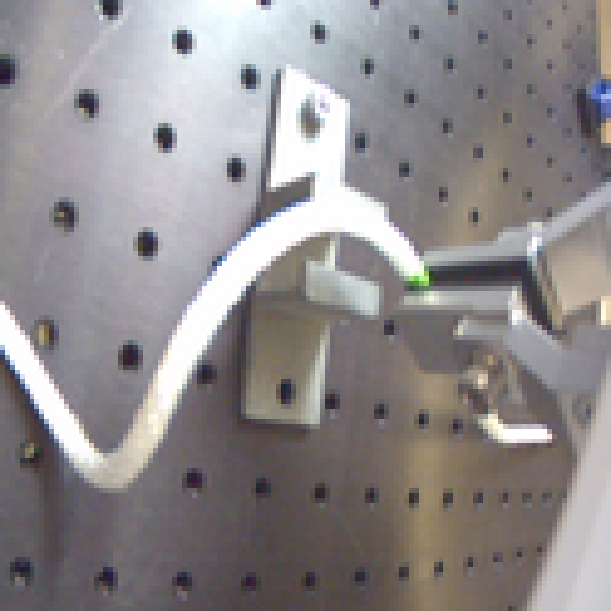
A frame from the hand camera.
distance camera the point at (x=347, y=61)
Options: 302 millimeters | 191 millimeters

191 millimeters

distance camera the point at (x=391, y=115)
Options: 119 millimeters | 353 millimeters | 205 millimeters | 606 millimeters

205 millimeters

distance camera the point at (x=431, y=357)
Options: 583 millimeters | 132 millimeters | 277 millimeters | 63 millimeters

132 millimeters

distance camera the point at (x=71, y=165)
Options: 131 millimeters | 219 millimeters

131 millimeters

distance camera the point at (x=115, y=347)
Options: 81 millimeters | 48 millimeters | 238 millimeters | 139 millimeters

139 millimeters

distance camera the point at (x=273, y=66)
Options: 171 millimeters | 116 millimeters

171 millimeters

